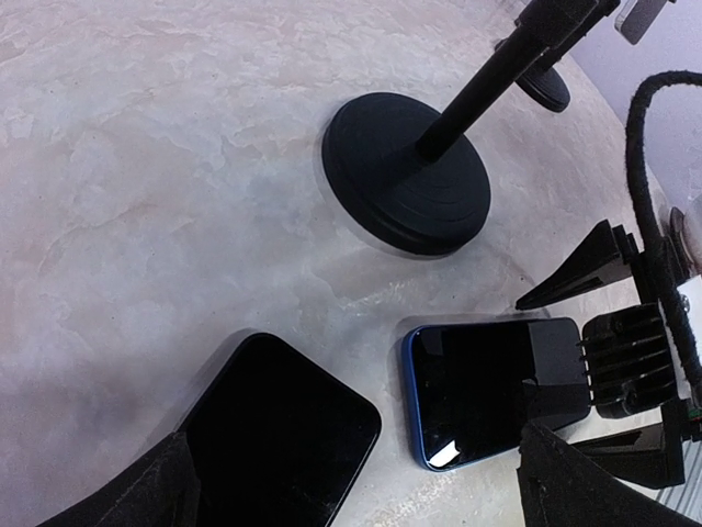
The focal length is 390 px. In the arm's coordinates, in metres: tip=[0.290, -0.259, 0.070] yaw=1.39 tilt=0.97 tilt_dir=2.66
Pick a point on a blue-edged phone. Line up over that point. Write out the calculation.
Blue-edged phone: pixel (478, 379)
Where the gripper would land: (299, 450)
Error right in the picture ≈ 0.091 m
Error up in the picture ≈ 0.032 m
Picture right, in the arm's axes = (cos(yaw), sin(yaw)) = (cos(1.39), sin(1.39)) = (0.180, 0.984)
Picture up, in the arm's axes = (-sin(yaw), cos(yaw)) = (-0.984, 0.180)
Move = error right * picture right + error up * picture up = 0.091 * (0.180, 0.984) + 0.032 * (-0.984, 0.180) = (-0.015, 0.095) m
Target = tip + move = (0.290, -0.259) + (-0.015, 0.095) = (0.275, -0.164) m
Length of the move = sqrt((-0.015)^2 + 0.095^2) = 0.096 m
Lined up already (within 0.02 m)? 0.096 >= 0.02, so no
